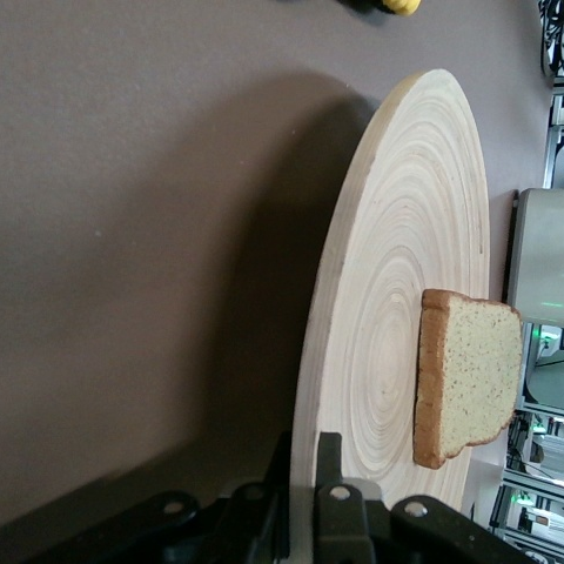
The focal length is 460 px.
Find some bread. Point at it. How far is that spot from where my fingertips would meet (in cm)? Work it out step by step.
Where the fingertips would meet: pixel (308, 459), depth ~ 16.4 cm
Bread: pixel (467, 376), depth ~ 32.3 cm
Forward = object depth - fingertip depth = 32.3 - 16.4 = 15.9 cm
Right of the fingertips ~ 10.2 cm
Down from the fingertips ~ 0.1 cm
Distance = sqrt(forward**2 + right**2 + down**2) = sqrt(15.9**2 + 10.2**2 + 0.1**2) = 18.9 cm
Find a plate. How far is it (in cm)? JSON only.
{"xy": [410, 269], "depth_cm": 27.2}
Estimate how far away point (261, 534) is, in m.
0.10
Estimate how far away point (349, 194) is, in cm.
14.0
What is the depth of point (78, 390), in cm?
11.3
